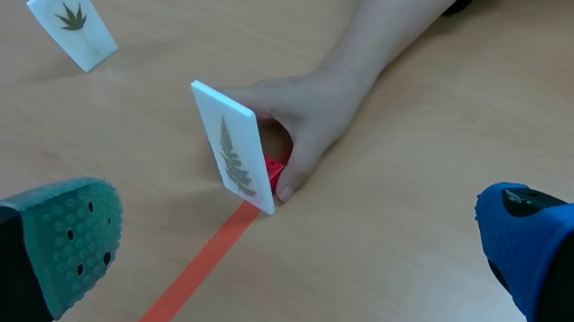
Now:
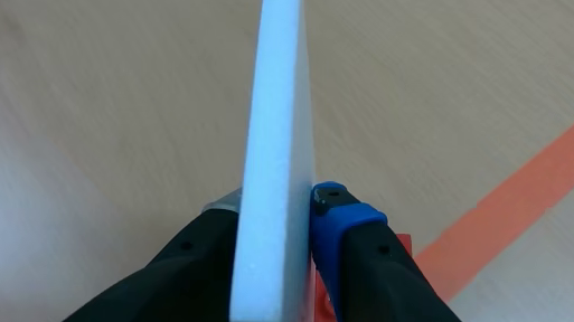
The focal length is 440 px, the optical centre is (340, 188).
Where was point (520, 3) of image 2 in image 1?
[295, 64]
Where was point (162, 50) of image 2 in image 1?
[128, 139]
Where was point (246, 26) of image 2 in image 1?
[165, 116]
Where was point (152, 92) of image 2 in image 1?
[130, 157]
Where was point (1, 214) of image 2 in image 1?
hidden
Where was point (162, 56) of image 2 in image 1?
[129, 141]
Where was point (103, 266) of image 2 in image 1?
[133, 227]
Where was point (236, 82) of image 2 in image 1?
[168, 141]
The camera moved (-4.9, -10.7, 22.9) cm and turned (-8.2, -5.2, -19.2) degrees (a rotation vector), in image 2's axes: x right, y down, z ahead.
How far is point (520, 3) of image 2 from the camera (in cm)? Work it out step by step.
In image 1: (295, 64)
Lens distortion: small
Without the rotation = (295, 64) rotated by (8.2, 5.2, 19.2) degrees = (389, -8)
Disparity in x = 389 - 520 = -131 px
Pixels from centre = 389 - 340 = 49 px
Depth = (focal length * move right - pixels from centre * move ahead) / disparity = (440 * (-4.9) - 49 * 22.9) / (-131) = (-2156 - 1122.1) / (-131) = -3278.1 / (-131) = 25.0 cm
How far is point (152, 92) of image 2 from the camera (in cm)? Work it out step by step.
In image 1: (130, 157)
Lens distortion: small
Without the rotation = (130, 157) rotated by (8.2, 5.2, 19.2) degrees = (203, 35)
Disparity in y = 35 - 92 = -57 px
Pixels from centre = 35 - 188 = -153 px
Depth = (focal length * move down - pixels from centre * move ahead) / disparity = (440 * (-10.7) - (-153) * 22.9) / (-57) = (-4708 - (-3503.7)) / (-57) = -1204.3 / (-57) = 21.1 cm
